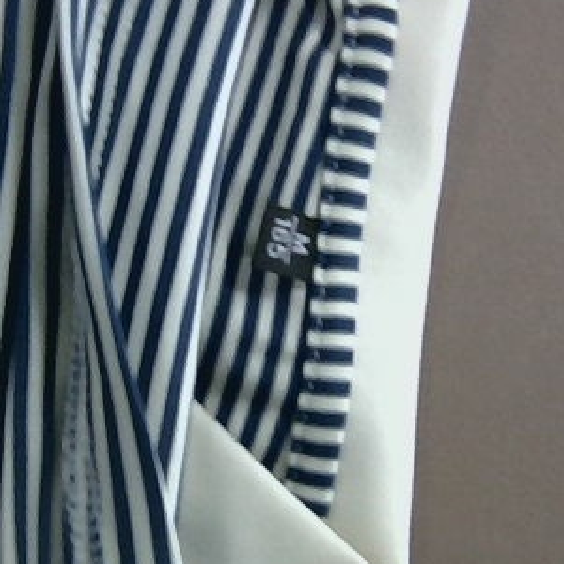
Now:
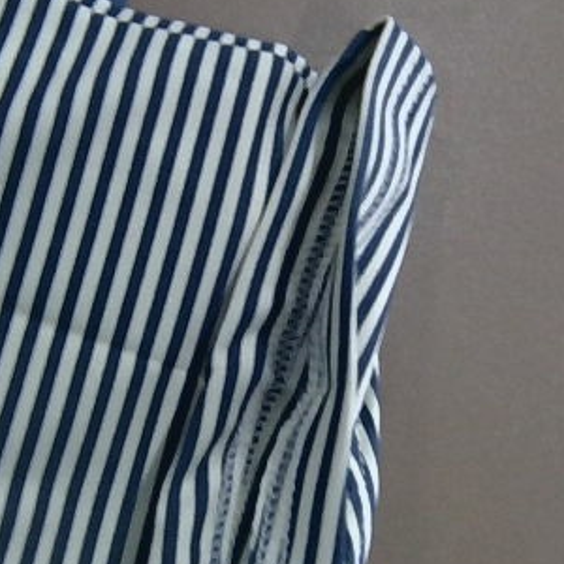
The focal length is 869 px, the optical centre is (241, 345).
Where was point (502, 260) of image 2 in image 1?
out of view
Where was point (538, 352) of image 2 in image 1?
out of view
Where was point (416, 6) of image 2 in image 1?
out of view
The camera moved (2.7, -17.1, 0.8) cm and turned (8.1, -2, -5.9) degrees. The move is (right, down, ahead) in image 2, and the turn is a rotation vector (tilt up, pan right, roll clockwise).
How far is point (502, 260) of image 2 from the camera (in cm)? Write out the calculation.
In image 1: out of view, so can't triangulate
Depth ≈ 22.7 cm
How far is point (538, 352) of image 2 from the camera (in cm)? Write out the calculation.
In image 1: out of view, so can't triangulate
Depth ≈ 22.7 cm
